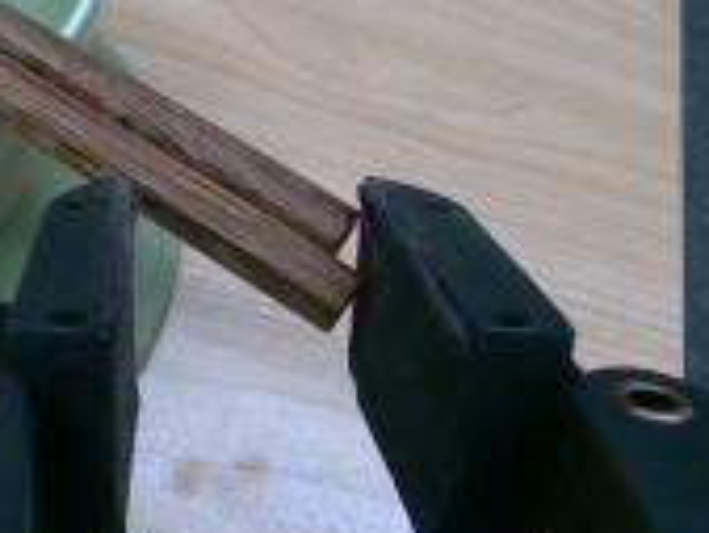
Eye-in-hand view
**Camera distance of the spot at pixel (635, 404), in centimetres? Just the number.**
8

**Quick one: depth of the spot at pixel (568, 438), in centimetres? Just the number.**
8

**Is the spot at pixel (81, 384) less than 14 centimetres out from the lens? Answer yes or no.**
Yes

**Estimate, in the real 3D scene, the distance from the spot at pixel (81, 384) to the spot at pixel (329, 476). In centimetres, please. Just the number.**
11

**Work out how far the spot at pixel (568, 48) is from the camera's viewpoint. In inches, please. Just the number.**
10

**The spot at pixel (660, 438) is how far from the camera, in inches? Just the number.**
3

